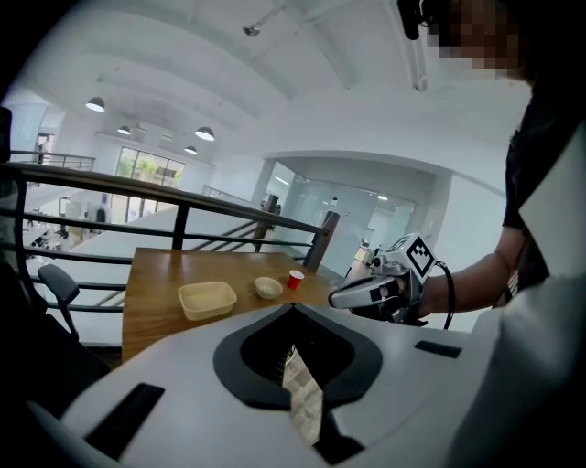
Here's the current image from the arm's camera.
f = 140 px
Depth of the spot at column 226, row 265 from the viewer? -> 2.2 feet.
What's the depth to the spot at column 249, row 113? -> 9.2 feet.
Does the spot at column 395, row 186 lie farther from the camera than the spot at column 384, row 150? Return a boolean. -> True
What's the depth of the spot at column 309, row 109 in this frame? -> 6.9 feet.
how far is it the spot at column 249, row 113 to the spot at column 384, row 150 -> 11.1 feet.
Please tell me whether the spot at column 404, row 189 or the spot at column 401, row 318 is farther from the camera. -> The spot at column 404, row 189.
